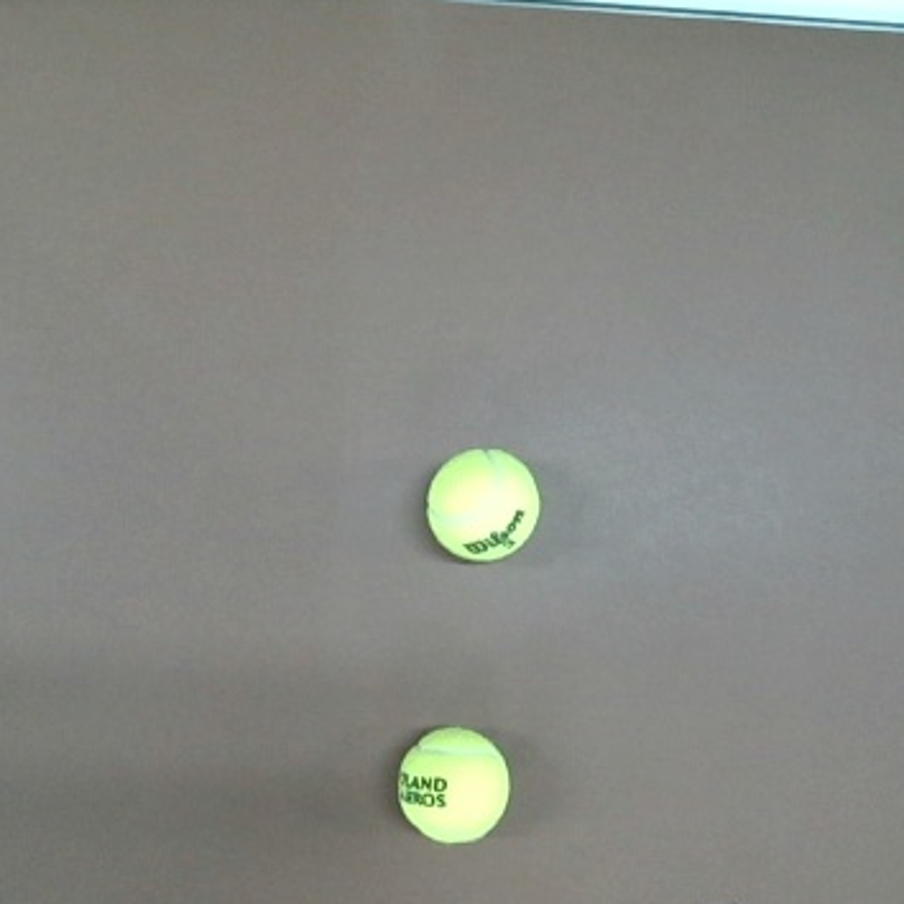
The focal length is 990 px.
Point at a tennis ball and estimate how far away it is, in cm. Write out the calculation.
Pixel: (453, 772)
Edge pixels: (454, 729), (454, 841)
Size in pixels = 841 - 729 = 112 px
Physical size: about 6.6 cm
Distance from the camera = focal length * physical size / size in pixels = 990 * 6.6 / 112 = 58.3 cm
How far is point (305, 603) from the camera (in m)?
0.635
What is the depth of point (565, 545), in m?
0.635
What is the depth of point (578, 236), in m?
0.631
